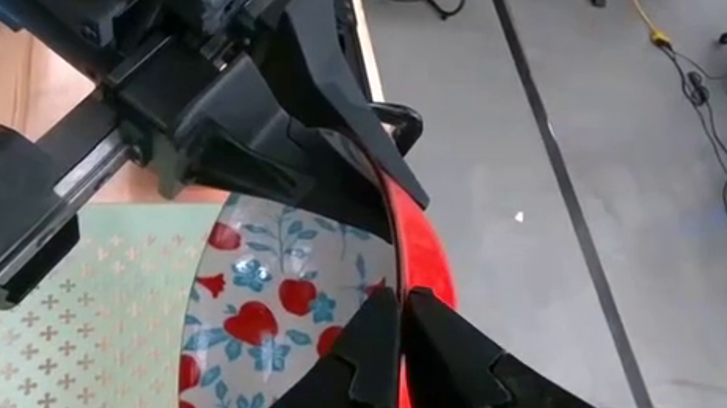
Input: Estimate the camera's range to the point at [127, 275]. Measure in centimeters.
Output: 27.4 cm
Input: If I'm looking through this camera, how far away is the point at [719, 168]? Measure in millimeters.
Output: 2440 mm
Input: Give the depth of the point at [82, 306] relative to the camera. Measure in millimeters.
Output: 258 mm
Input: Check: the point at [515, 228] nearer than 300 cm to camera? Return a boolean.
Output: true
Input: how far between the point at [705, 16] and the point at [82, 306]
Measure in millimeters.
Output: 3798 mm
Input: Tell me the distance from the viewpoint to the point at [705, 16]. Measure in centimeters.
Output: 311.3 cm
